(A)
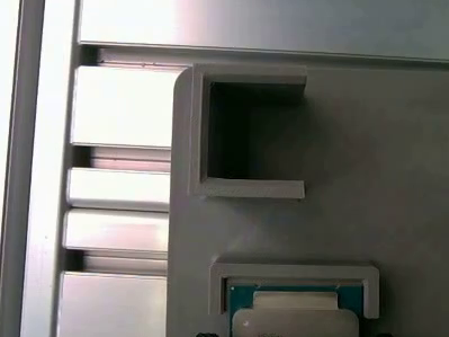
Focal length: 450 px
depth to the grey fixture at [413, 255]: 15.8cm
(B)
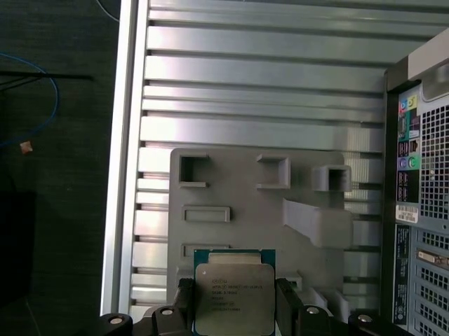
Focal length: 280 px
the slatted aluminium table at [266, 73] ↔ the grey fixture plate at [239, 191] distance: 15.5cm
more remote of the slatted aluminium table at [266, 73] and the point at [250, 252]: the slatted aluminium table at [266, 73]
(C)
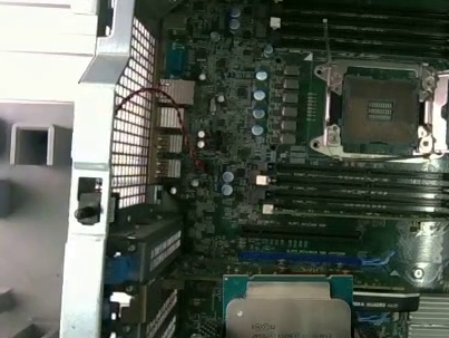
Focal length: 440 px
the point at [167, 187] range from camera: 33.0cm
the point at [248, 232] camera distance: 32.6cm
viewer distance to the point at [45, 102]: 37.2cm
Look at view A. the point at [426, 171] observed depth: 15.8cm
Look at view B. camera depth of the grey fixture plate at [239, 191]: 34.4cm
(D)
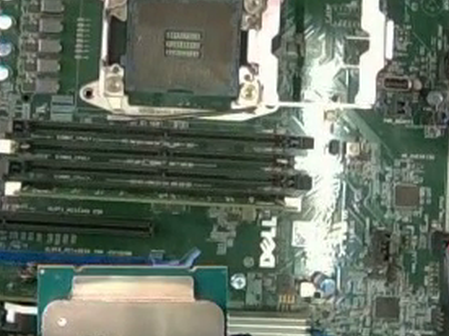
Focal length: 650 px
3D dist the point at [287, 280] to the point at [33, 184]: 14.0cm
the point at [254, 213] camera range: 34.5cm
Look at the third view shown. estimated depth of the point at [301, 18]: 32.6cm
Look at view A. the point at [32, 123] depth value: 18.4cm
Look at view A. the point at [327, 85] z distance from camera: 16.3cm
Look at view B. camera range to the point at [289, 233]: 34.3cm
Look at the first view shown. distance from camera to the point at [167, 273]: 16.8cm
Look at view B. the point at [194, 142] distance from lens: 35.2cm
